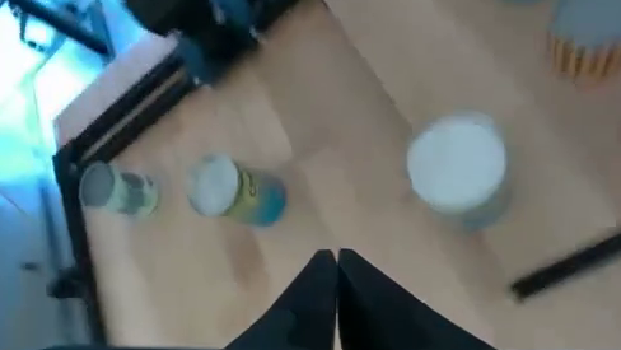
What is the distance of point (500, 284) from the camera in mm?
372

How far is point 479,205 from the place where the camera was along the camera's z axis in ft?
0.888

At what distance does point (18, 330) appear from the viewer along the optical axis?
2.057 meters

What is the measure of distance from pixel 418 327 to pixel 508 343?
1.164 ft

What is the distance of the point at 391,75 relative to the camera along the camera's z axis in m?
0.422

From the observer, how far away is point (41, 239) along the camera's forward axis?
7.034 feet

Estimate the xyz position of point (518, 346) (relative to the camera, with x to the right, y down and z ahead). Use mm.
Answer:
(180, 149, 354)

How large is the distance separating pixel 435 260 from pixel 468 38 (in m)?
0.212

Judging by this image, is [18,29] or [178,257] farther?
[18,29]

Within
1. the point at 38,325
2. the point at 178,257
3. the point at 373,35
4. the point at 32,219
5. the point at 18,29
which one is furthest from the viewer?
the point at 18,29

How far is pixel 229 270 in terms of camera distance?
0.513m

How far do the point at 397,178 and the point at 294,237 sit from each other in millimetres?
137

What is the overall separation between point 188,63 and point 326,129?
238 millimetres

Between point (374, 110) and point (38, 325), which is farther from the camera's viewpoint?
point (38, 325)

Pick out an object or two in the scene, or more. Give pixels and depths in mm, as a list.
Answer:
- white-topped cylindrical can (458,164): 275 mm

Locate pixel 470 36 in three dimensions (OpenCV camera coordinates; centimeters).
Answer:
(14.9, -12.9, 39.5)

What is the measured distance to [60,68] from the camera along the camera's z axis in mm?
2422

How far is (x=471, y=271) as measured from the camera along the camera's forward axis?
385 mm
